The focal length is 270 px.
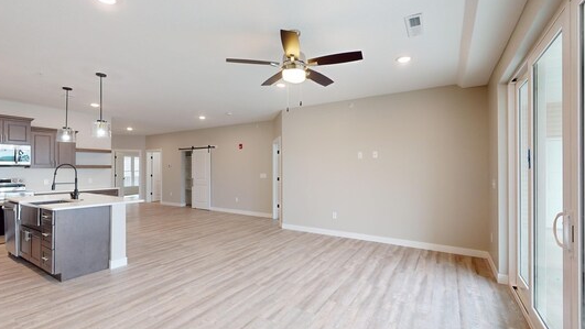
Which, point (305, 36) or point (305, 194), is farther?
point (305, 194)

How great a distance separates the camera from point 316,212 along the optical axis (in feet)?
18.4

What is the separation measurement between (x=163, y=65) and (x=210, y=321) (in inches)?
119

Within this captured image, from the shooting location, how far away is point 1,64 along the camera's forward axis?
332 centimetres

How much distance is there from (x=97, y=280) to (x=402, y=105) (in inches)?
200

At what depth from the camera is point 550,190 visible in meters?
2.14

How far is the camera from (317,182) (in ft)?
18.3

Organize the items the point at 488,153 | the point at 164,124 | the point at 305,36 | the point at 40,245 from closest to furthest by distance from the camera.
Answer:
the point at 305,36
the point at 40,245
the point at 488,153
the point at 164,124

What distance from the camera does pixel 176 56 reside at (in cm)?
317

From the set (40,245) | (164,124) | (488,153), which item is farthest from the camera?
(164,124)

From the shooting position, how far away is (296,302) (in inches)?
106

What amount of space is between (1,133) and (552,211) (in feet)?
24.8

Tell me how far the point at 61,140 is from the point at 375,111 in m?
4.97

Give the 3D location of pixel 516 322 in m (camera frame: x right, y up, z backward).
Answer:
(1.94, -1.38, -2.39)

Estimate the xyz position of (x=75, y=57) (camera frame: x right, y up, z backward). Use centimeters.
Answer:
(-258, 127, -317)

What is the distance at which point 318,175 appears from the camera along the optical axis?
557 centimetres

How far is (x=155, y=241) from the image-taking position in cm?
483

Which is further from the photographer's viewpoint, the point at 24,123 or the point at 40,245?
the point at 24,123

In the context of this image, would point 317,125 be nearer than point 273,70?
No

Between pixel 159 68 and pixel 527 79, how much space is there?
4.12 m

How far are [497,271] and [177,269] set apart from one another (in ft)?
13.0

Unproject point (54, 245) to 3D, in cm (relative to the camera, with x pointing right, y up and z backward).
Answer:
(-276, -95, -306)

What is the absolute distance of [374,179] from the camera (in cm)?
495
